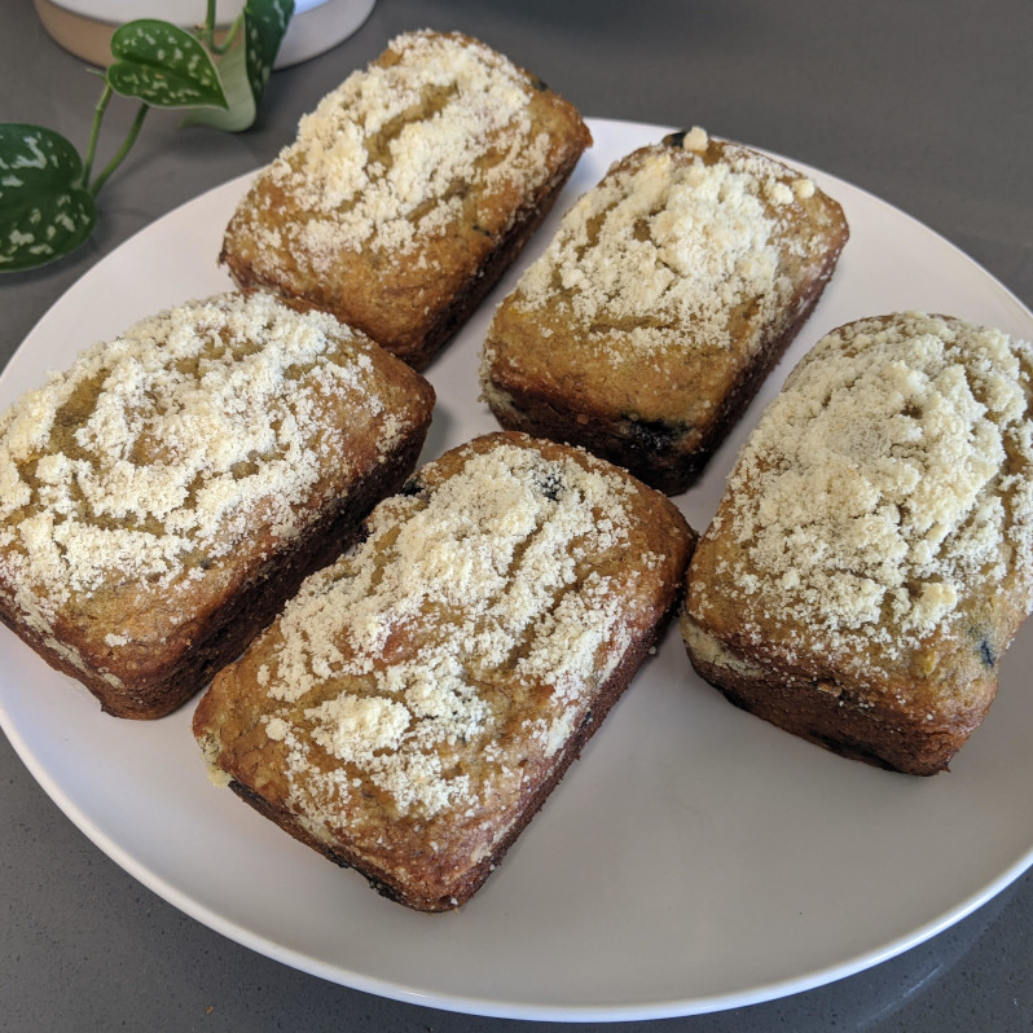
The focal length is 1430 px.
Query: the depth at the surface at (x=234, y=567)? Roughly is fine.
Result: around 342 mm
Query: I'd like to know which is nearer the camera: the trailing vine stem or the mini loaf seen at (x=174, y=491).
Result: the mini loaf
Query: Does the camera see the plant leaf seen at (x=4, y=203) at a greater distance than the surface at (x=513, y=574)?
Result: yes
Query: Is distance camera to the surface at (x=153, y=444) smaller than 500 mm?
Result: yes
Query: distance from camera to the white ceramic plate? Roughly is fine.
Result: around 348 mm
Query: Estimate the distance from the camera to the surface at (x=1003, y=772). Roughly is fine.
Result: around 336 mm
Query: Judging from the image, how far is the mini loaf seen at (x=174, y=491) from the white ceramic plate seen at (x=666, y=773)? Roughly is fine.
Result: around 136 mm
